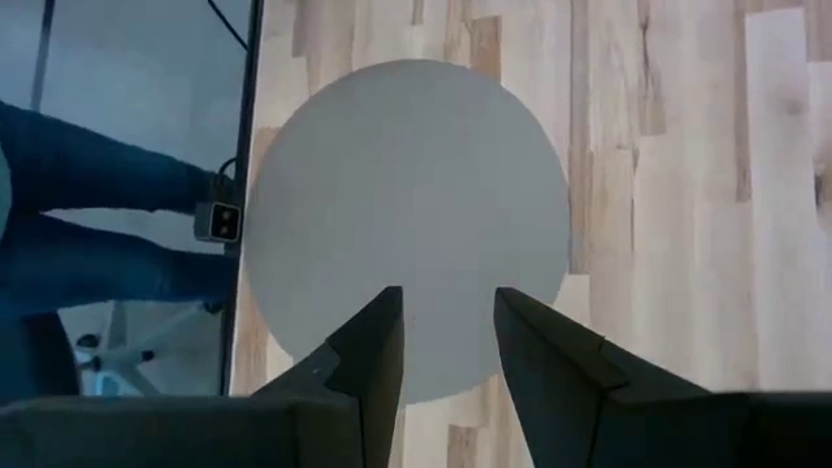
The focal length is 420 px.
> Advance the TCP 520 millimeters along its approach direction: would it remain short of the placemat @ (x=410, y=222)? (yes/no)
No.
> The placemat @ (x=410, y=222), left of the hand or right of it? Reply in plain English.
The side of the gripper that the placemat @ (x=410, y=222) is on is the left.
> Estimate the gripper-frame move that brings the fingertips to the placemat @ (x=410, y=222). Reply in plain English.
The fingertips will meet the placemat @ (x=410, y=222) after a gripper-frame move of 14 millimeters to the left, 94 millimeters down and 339 millimeters forward.
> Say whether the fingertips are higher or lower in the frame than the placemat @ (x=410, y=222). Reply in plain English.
In the frame, the fingertips appear lower than the placemat @ (x=410, y=222).
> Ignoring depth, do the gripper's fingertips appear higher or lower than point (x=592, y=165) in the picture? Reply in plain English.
In the picture, the gripper's fingertips appear lower than point (x=592, y=165).
